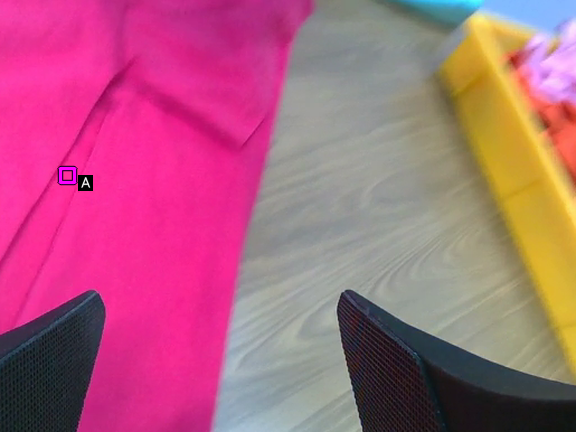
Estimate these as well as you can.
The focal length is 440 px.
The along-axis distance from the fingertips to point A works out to 10.9 cm.
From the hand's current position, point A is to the left.
